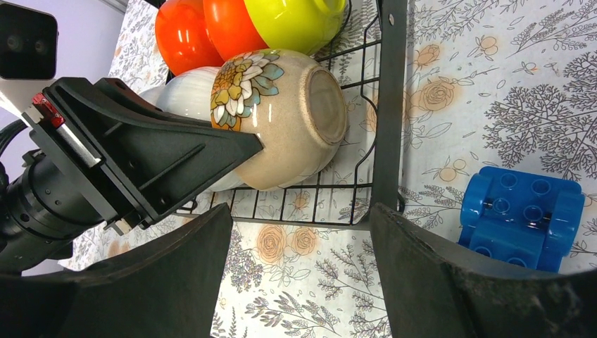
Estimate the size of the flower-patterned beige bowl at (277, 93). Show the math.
Physical size ≈ 9.8 cm
Edges: (250, 53), (310, 175)
Size in the image = √((310 − 250)² + (175 − 53)²) = 136 px
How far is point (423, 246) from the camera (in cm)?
9.1
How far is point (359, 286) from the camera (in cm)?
24.7
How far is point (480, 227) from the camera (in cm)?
17.7
